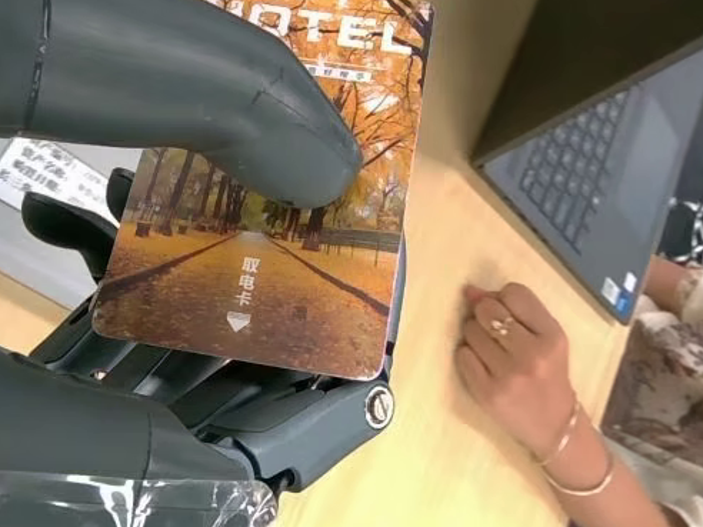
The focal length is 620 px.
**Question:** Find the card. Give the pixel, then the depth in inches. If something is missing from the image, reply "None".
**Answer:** (272, 296), 4.8 in

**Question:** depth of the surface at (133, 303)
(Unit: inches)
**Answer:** Roughly 4.9 in from the viewpoint.

